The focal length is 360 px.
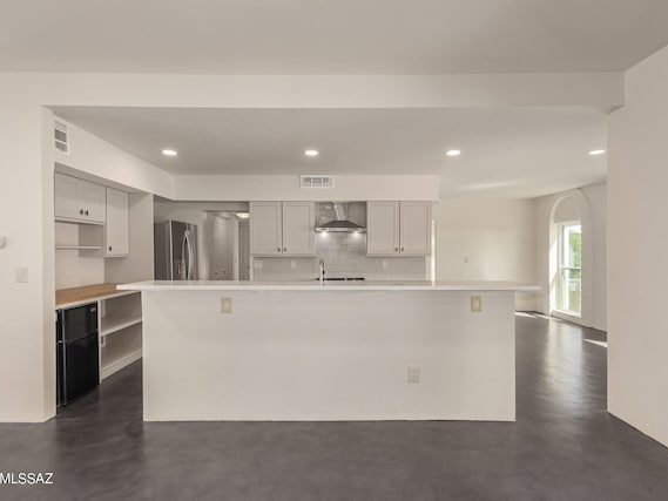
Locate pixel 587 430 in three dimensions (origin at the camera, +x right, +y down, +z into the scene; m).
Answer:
(1.88, 1.33, 2.71)

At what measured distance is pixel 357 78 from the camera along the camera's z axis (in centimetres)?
279

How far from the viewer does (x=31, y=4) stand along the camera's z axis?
195cm

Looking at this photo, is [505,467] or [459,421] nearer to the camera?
[505,467]

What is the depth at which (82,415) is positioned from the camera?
114 inches

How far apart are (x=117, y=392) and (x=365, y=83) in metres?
3.55

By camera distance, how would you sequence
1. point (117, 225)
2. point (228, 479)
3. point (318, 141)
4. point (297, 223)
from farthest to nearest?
point (297, 223) > point (117, 225) > point (318, 141) > point (228, 479)

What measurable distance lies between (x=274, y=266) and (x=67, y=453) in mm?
3642

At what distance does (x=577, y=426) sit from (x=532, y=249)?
589 centimetres

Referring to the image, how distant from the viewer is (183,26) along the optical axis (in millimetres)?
2158

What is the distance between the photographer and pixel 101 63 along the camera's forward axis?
259 cm

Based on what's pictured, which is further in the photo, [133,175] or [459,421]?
[133,175]

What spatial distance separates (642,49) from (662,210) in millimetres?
1105

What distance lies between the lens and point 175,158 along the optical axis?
436cm

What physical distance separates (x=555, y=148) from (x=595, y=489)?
3324mm

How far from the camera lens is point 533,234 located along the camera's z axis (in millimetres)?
7926

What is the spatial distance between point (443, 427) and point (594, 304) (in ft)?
16.4

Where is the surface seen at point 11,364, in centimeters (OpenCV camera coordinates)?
(-247, 87, 273)

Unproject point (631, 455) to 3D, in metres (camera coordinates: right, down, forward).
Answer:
(1.93, 1.33, 2.38)

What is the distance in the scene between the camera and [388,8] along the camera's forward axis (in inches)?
79.4

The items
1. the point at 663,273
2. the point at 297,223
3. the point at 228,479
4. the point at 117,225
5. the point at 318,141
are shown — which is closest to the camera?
the point at 228,479

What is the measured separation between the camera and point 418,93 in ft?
9.15

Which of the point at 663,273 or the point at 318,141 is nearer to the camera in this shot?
the point at 663,273
